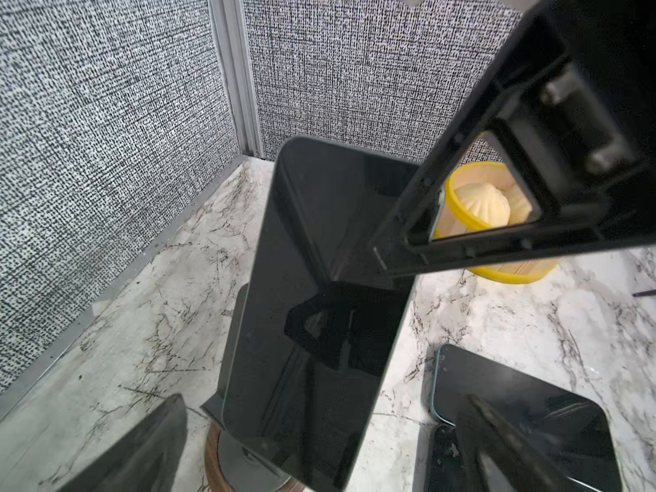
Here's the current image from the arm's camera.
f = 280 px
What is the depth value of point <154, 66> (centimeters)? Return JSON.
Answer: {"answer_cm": 36.0}
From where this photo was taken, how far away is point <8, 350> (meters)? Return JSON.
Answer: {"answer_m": 0.260}
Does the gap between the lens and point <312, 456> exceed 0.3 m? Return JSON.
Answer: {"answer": false}
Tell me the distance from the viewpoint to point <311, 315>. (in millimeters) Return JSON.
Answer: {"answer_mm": 122}
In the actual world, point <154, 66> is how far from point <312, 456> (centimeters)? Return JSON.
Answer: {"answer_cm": 44.8}
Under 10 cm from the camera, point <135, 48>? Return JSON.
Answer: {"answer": false}
